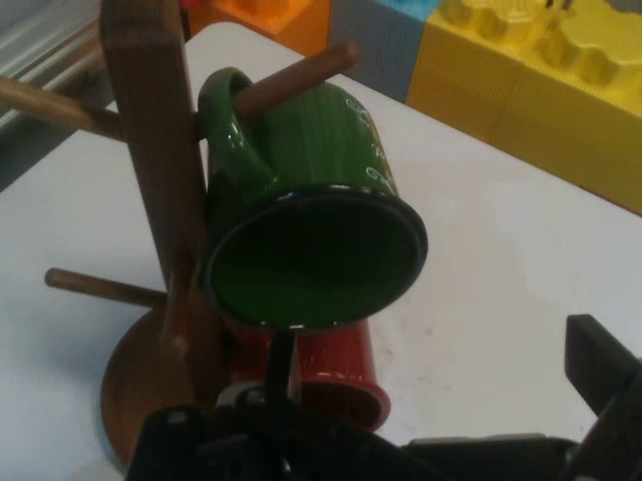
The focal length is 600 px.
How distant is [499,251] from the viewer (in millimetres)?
536

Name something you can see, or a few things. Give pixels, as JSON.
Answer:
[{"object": "green mug", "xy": [312, 210]}]

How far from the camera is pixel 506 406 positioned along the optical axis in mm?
447

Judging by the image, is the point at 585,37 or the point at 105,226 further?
the point at 585,37

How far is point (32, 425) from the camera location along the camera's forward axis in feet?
1.331

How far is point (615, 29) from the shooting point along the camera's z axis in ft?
2.761

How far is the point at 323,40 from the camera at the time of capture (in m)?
0.978

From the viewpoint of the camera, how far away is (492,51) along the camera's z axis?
0.878 meters

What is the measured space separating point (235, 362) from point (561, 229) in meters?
0.349

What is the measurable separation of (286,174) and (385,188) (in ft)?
0.123

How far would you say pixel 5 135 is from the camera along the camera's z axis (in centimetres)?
66.7

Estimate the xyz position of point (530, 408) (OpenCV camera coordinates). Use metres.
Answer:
(0.152, 0.124, 0.448)

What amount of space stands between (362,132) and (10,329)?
1.081ft

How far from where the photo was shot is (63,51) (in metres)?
0.700

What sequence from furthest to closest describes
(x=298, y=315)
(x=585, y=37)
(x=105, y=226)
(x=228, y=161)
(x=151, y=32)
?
(x=585, y=37) → (x=105, y=226) → (x=298, y=315) → (x=228, y=161) → (x=151, y=32)

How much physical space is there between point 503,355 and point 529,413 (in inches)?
1.87

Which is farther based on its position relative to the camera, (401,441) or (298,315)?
(401,441)

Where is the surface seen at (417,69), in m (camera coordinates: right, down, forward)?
(0.150, -0.269, 0.962)
